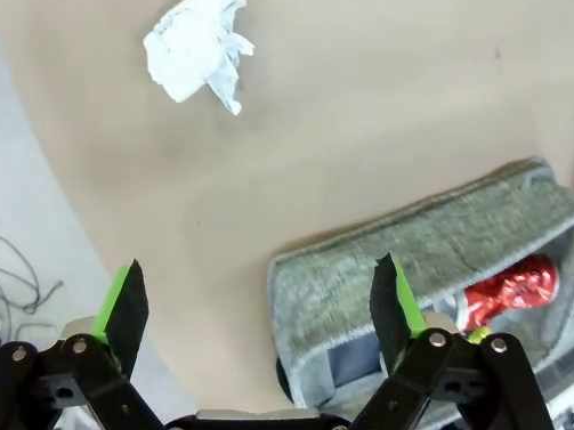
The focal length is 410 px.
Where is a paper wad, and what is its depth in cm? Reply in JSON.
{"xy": [197, 55], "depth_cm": 19.1}
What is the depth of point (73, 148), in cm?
24.5
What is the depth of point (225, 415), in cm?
7.7
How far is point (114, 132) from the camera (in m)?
0.245
